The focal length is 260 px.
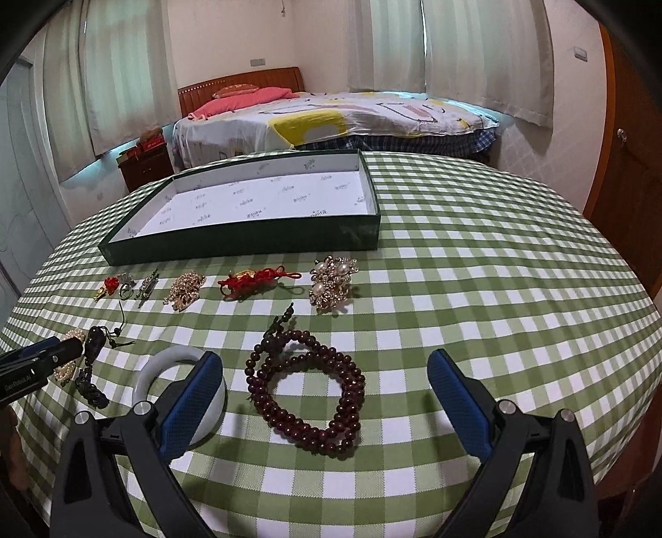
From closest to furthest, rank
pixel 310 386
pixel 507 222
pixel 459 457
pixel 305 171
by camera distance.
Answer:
pixel 459 457 < pixel 310 386 < pixel 507 222 < pixel 305 171

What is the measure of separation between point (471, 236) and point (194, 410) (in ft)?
0.884

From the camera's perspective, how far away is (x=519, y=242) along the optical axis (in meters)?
0.215

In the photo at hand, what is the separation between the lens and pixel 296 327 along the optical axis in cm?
16.6

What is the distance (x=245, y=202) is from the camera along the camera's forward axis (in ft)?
1.030

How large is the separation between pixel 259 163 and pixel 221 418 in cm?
36.0

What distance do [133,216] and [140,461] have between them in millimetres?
367

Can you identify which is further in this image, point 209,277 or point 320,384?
point 209,277

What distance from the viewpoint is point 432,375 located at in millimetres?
105

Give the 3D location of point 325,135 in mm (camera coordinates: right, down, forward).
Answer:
(9, -398, 596)

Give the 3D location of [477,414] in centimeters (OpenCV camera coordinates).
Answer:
(5.1, 4.3, 6.4)

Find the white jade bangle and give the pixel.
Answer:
[153, 373]

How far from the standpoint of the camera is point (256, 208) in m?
0.294

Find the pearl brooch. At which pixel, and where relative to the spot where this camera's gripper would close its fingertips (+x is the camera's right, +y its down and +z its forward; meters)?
[333,282], offset (0.007, -0.038, 0.046)

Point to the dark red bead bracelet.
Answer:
(308, 393)

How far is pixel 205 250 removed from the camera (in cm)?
22.5

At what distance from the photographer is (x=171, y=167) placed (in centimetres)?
174.7

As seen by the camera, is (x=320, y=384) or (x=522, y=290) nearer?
(x=320, y=384)

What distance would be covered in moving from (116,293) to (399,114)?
1.014 m

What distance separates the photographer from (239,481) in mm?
93
